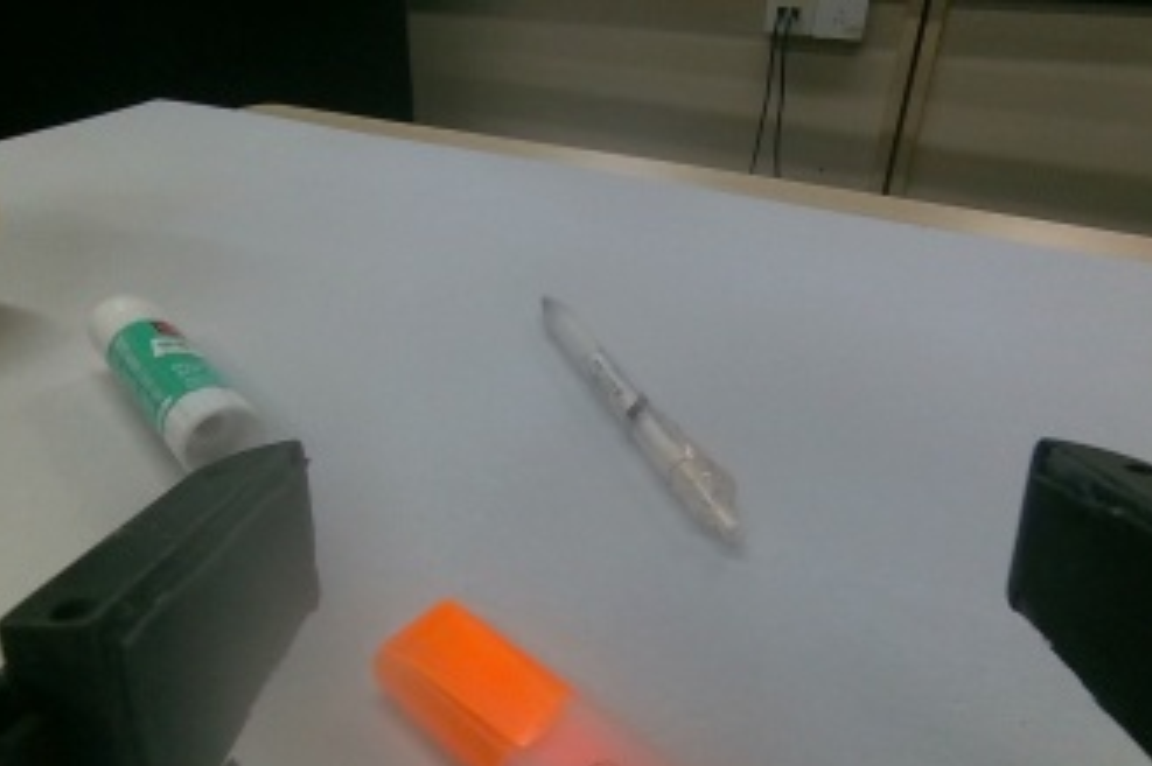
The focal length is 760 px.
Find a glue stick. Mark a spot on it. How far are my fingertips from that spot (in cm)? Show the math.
Where the fingertips would meet: pixel (654, 463), depth ≈ 11.2 cm
Glue stick: pixel (201, 414), depth ≈ 21.4 cm
Ahead = object depth - fingertip depth = 21.4 - 11.2 = 10.2 cm
Right of the fingertips ≈ -12.0 cm
Down from the fingertips ≈ -0.8 cm
Straight-line distance = √(ahead² + right² + down²) = √(10.2² + (-12.0)² + (-0.8)²) = 15.8 cm
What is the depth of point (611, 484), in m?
0.23
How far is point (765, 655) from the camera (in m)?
0.18
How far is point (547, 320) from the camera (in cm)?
29.7
